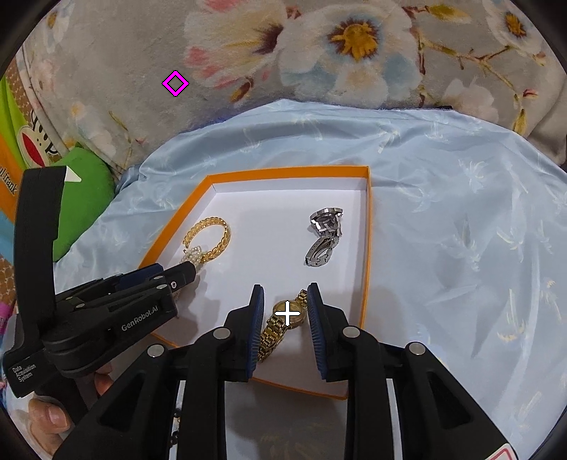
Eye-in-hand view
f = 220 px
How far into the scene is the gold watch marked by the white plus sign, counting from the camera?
14.8 centimeters.
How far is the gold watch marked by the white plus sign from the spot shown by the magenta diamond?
39.5 centimeters.
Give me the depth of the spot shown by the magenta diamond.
27.5 centimeters.
